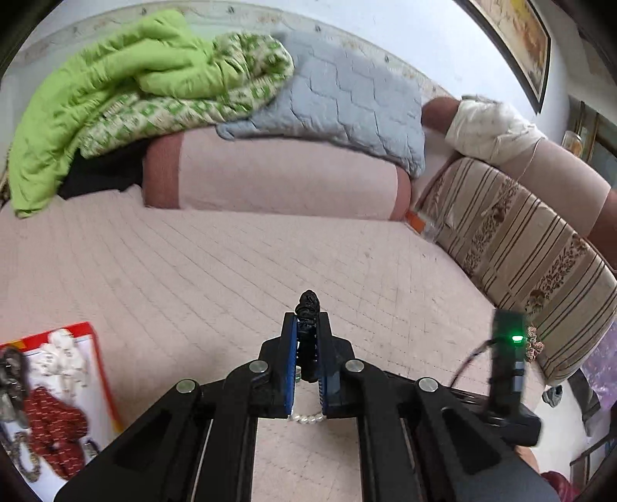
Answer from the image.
* **closer one (the surface at <209, 297>, the surface at <249, 223>):** the surface at <209, 297>
* **more distant: the surface at <440, 278> or the surface at <244, 241>:** the surface at <440, 278>
* **the surface at <323, 440> depth estimate:** 200 millimetres
* **the surface at <147, 137>-the surface at <170, 335> closer to camera:** the surface at <170, 335>
* **straight-line distance the surface at <323, 440> to the surface at <170, 335>:** 215 millimetres
* **the surface at <147, 137> to the surface at <209, 297> straight line:** 411 millimetres
